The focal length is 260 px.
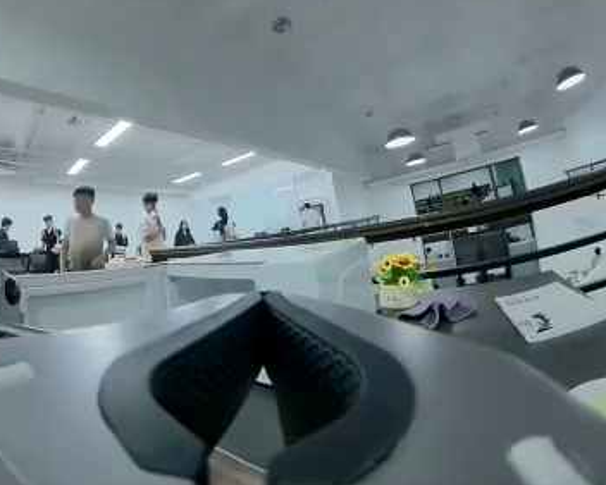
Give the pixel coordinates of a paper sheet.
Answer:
[550, 313]

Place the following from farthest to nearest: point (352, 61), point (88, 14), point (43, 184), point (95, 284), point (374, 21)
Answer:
point (43, 184) > point (352, 61) > point (374, 21) > point (88, 14) > point (95, 284)

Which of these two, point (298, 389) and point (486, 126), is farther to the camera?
point (486, 126)

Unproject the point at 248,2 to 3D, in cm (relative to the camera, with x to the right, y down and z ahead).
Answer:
(-52.1, -247.5, 192.0)

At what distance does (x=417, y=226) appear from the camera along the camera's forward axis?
1.016 metres

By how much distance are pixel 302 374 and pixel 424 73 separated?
4.717 meters

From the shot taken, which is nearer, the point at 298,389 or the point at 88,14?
the point at 298,389

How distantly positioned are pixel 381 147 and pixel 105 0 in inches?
226.19

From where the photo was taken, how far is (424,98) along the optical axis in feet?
13.516

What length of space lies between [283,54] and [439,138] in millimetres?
4267

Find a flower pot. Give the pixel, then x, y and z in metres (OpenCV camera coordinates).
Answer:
(396, 277), at (0.286, 0.114, 0.812)

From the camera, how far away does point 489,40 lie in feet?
8.972

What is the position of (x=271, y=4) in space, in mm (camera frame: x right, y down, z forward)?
(-281, -2502, 1997)

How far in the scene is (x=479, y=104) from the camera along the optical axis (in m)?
4.351

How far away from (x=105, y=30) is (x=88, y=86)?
59.0 cm

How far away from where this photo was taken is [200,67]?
84.53 inches

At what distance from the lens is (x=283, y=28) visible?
1.798 metres

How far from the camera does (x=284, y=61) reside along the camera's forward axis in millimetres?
2883

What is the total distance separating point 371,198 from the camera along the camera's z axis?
6364mm
